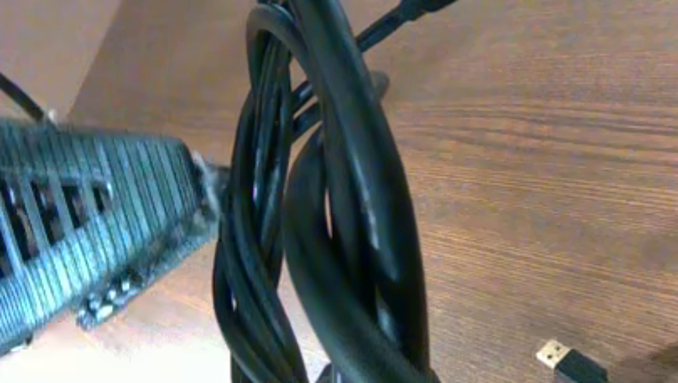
distant one of the point at (301, 232), the point at (534, 153) ... the point at (534, 153)
the point at (432, 311) distance from lens ... 35.1 cm
d(the point at (301, 232), the point at (432, 311)) ... 28.4 cm
measured depth of the point at (163, 143) ... 10.6 cm
